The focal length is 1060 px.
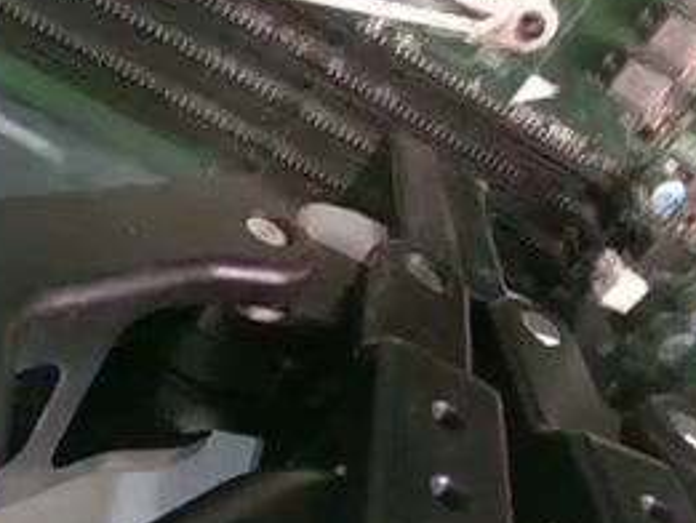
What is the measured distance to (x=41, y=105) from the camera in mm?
202

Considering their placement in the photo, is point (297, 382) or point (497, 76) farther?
point (497, 76)

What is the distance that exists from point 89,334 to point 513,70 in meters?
0.126

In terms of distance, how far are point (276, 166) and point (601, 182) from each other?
2.56 inches

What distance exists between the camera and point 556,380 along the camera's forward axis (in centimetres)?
11.5

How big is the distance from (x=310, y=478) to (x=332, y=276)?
1.39 inches

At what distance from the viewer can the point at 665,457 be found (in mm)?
112

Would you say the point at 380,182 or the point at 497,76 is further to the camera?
the point at 497,76

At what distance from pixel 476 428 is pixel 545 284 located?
0.132 m

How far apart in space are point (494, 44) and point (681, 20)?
3.3cm

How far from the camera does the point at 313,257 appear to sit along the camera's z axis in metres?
0.113

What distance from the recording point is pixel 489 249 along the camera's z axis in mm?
138

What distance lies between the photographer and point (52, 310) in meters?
0.086

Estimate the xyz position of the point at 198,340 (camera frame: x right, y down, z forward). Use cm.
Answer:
(-1.5, 0.8, 10.7)

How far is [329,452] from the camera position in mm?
94

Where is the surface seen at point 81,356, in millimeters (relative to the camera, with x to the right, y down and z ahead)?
(-24, 8, 93)

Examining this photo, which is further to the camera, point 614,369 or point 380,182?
point 614,369

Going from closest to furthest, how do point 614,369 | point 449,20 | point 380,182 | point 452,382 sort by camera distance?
point 452,382 < point 380,182 < point 449,20 < point 614,369

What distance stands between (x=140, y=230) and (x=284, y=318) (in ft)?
0.062

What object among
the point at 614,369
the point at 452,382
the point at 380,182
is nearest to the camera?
the point at 452,382

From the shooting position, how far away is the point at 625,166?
0.210 m

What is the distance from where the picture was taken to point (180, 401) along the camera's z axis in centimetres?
10.8

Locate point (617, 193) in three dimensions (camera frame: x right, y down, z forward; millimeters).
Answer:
(53, -13, 209)
